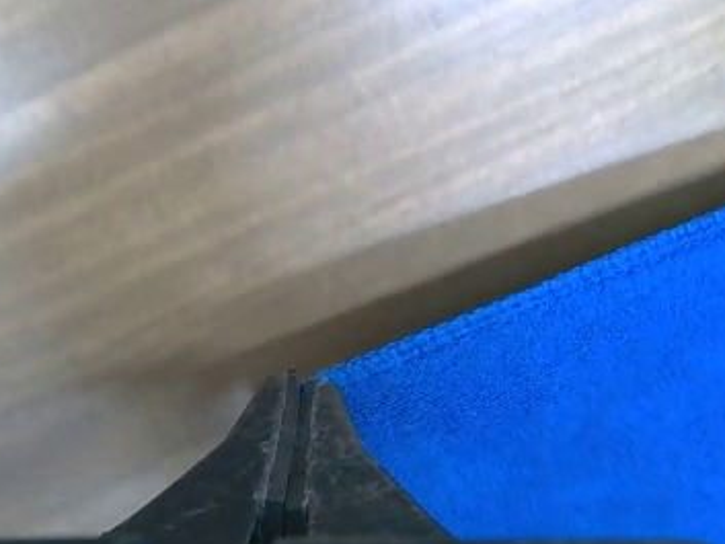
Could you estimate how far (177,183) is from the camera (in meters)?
0.162

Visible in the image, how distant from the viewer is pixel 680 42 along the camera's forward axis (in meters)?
0.186

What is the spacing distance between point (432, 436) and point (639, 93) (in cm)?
9.2

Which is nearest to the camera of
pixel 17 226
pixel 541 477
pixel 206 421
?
pixel 17 226

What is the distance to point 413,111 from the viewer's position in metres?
0.173

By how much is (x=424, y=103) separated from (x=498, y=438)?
8.0 cm

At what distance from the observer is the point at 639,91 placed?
186 millimetres

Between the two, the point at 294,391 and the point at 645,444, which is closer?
the point at 294,391

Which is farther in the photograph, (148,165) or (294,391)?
(148,165)

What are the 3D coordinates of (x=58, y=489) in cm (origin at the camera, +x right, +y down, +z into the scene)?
(-6.6, 4.7, 17.0)

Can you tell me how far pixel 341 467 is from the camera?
0.321 feet

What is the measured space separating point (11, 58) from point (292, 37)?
0.176 feet

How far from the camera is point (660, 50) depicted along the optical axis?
18.5 cm

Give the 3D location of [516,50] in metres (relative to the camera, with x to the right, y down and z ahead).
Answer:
(0.033, -0.048, 0.176)

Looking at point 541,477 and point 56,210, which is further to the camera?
point 541,477

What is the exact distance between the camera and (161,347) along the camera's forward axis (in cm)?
16.9

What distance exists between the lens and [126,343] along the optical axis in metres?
0.167

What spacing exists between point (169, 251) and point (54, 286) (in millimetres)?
24

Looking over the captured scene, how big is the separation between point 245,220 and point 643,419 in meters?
0.112

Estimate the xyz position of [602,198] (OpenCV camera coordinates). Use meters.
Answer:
(0.056, -0.017, 0.190)

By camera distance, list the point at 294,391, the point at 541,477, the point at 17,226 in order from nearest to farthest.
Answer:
1. the point at 294,391
2. the point at 17,226
3. the point at 541,477

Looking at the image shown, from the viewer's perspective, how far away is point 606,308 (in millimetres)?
192
